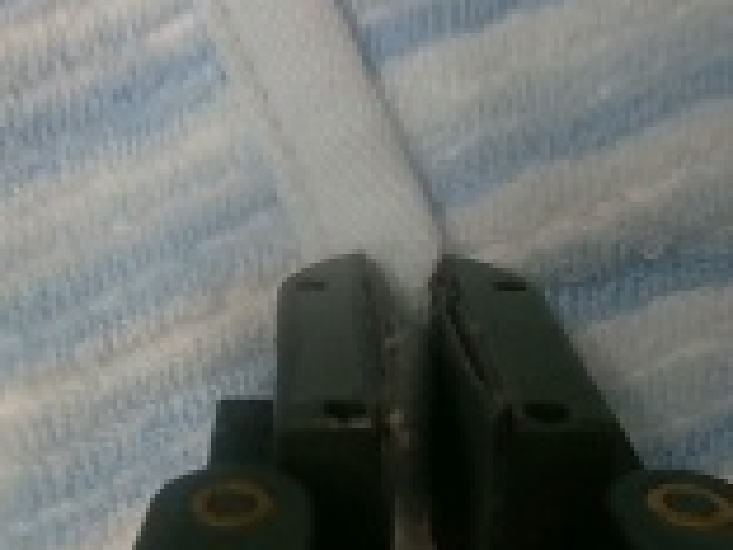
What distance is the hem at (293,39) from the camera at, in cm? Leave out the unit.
10.7
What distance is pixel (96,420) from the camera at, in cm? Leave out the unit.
10.2
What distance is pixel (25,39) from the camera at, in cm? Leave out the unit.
11.0
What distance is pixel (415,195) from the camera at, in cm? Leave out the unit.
10.4
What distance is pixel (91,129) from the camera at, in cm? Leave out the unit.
10.8
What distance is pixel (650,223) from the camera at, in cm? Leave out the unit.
10.1
